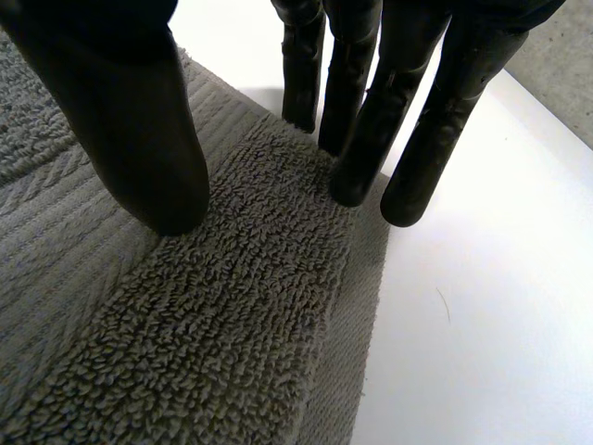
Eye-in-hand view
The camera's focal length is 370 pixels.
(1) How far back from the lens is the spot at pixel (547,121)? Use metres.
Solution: Looks like 0.434m.
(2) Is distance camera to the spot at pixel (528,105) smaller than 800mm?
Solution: Yes
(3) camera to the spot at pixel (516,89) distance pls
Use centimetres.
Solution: The camera is 45.6cm from the spot at pixel (516,89).
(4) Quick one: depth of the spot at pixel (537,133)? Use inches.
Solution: Close to 15.7in.
